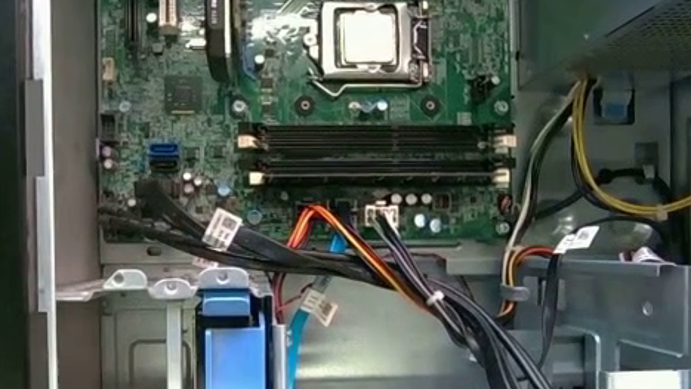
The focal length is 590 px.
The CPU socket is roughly 5.0 cm across.
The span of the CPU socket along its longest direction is 7.1 cm.
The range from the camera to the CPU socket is 34.2 cm.
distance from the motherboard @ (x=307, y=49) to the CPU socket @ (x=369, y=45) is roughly 3.6 cm
